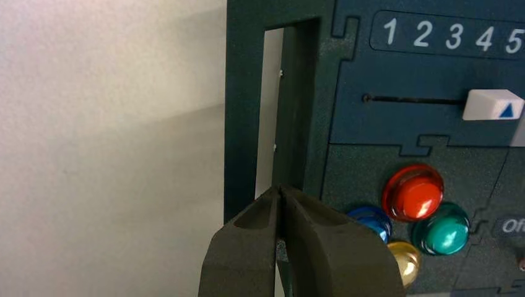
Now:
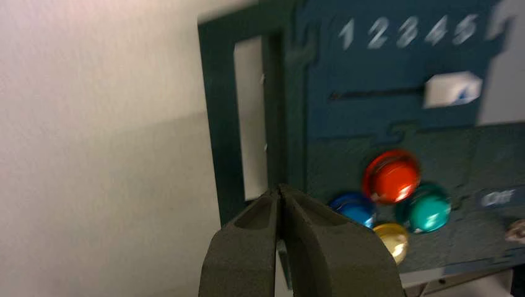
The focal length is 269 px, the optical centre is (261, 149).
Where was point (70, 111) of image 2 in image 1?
[99, 159]
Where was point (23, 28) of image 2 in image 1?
[55, 85]
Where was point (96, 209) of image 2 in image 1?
[123, 248]
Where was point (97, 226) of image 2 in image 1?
[123, 264]
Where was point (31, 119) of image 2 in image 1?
[61, 168]
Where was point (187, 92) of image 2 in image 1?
[212, 138]
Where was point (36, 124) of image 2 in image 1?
[66, 172]
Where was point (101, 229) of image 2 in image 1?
[127, 267]
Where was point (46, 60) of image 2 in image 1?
[76, 113]
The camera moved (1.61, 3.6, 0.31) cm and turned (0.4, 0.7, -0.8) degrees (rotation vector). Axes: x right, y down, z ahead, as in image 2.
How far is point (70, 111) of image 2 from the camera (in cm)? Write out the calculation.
Same point in image 1: (99, 159)
Lens distortion: small
Without the rotation = (99, 159) rotated by (-0.4, -0.7, 0.8) degrees = (94, 159)
Parallax in y = 159 - 111 = 48 px
Pixels from centre = 159 - 149 = 10 px
Depth = (focal length * move down - pixels from centre * move ahead) / parallax = (269 * 3.6 - 10 * 0.31) / 48 = (968.4 - 3.1) / 48 = 965.3 / 48 = 20.1 cm
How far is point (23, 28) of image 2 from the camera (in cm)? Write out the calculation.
Same point in image 1: (55, 85)
Lens distortion: small
Without the rotation = (55, 85) rotated by (-0.4, -0.7, 0.8) degrees = (51, 83)
Parallax in y = 83 - 28 = 55 px
Pixels from centre = 83 - 149 = -66 px
Depth = (focal length * move down - pixels from centre * move ahead) / parallax = (269 * 3.6 - (-66) * 0.31) / 55 = (968.4 - (-20.46)) / 55 = 988.86 / 55 = 18.0 cm
